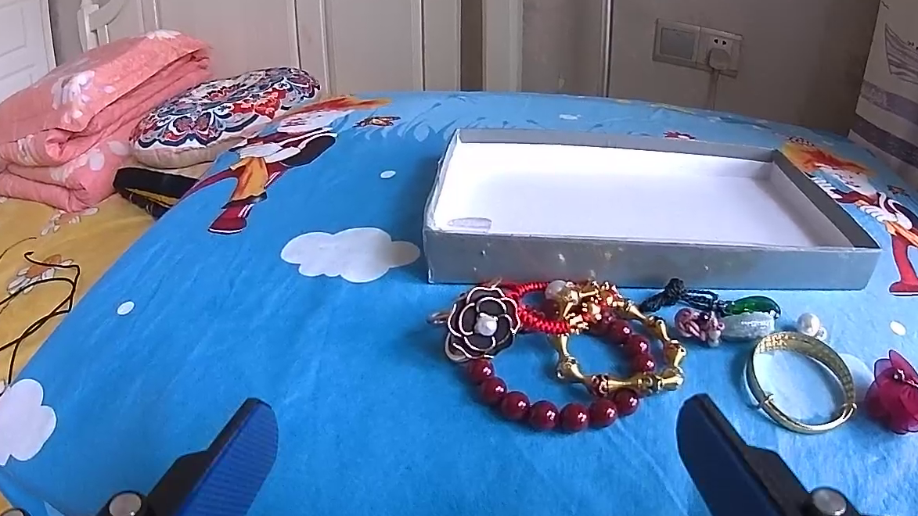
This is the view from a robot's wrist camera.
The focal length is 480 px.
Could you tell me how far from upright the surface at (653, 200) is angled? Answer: ~88 degrees
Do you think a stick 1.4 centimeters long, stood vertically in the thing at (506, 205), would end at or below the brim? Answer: Yes
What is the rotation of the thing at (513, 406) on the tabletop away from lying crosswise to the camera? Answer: ~22 degrees
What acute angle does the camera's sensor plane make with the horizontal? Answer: ~56 degrees
